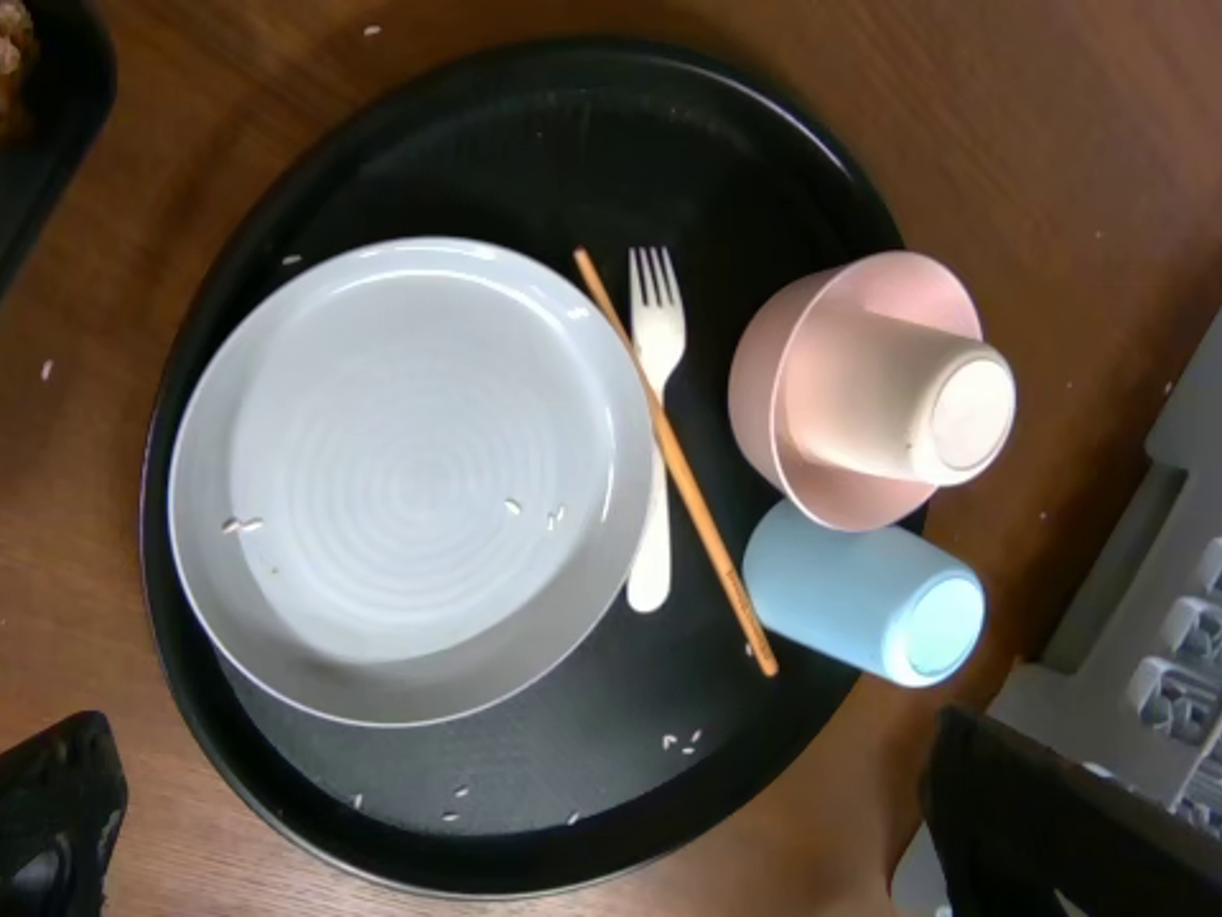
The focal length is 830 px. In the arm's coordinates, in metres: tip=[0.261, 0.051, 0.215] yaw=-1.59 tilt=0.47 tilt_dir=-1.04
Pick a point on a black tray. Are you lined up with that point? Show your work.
Black tray: at (604, 143)
Where the gripper would land: (280, 427)
Offset right in the picture: about 0.128 m
Offset up in the picture: about 0.105 m
Picture right, in the arm's axes = (cos(yaw), sin(yaw)) = (cos(-1.59), sin(-1.59)) = (-0.019, -1.000)
Picture up, in the arm's axes = (-sin(yaw), cos(yaw)) = (1.000, -0.019)
Move = offset right * picture right + offset up * picture up = 0.128 * (-0.019, -1.000) + 0.105 * (1.000, -0.019) = (0.103, -0.130) m
New position = tip + move = (0.261, 0.051) + (0.103, -0.130) = (0.364, -0.079) m
Distance to move = sqrt(0.103^2 + (-0.130)^2) = 0.166 m
Lined up (within 0.02 m)? 0.166 >= 0.02, so no
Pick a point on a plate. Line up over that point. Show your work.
Plate: at (411, 462)
Where the gripper would land: (280, 427)
Offset right in the picture: about 0.048 m
Offset up in the picture: about -0.017 m
Picture right, in the arm's axes = (cos(yaw), sin(yaw)) = (cos(-1.59), sin(-1.59)) = (-0.019, -1.000)
Picture up, in the arm's axes = (-sin(yaw), cos(yaw)) = (1.000, -0.019)
Move = offset right * picture right + offset up * picture up = 0.048 * (-0.019, -1.000) + (-0.017) * (1.000, -0.019) = (-0.018, -0.048) m
New position = tip + move = (0.261, 0.051) + (-0.018, -0.048) = (0.243, 0.003) m
Distance to move = sqrt((-0.018)^2 + (-0.048)^2) = 0.051 m
Lined up before moving (within 0.02 m)? 0.051 >= 0.02, so no
